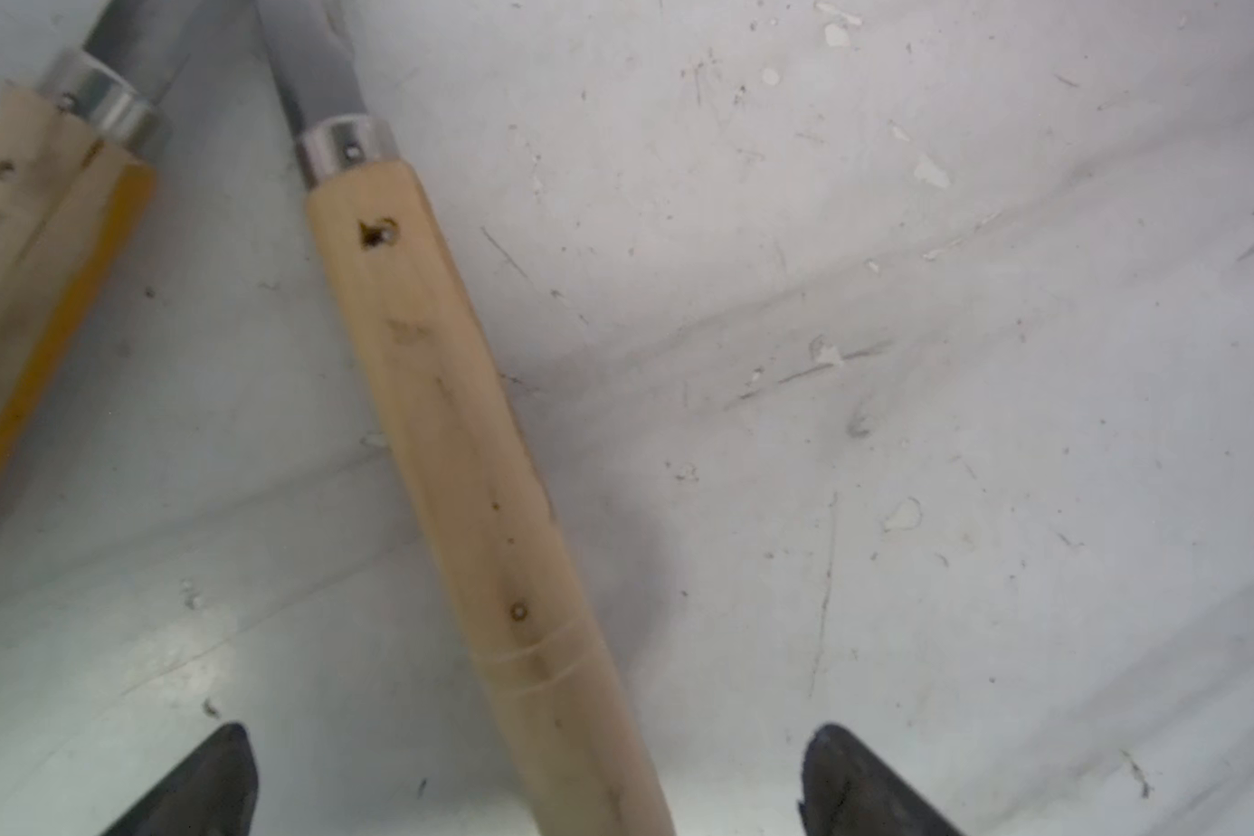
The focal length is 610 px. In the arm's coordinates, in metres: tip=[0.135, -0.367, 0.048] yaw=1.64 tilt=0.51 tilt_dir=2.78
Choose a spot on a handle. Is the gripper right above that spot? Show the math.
Handle: at (527, 623)
Going straight down, the gripper lands at: (533, 740)
Gap right in the picture ≈ -0.001 m
Gap up in the picture ≈ 0.018 m
Picture right, in the arm's axes = (cos(yaw), sin(yaw)) = (cos(1.64), sin(1.64)) = (-0.069, 0.998)
Picture up, in the arm's axes = (-sin(yaw), cos(yaw)) = (-0.998, -0.069)
Move = gap right * picture right + gap up * picture up = -0.001 * (-0.069, 0.998) + 0.018 * (-0.998, -0.069) = (-0.018, -0.002) m
Goal = tip + move = (0.135, -0.367) + (-0.018, -0.002) = (0.117, -0.369) m
Length of the move = sqrt((-0.018)^2 + (-0.002)^2) = 0.018 m
Lined up (within 0.02 m)? 0.018 < 0.02, so yes
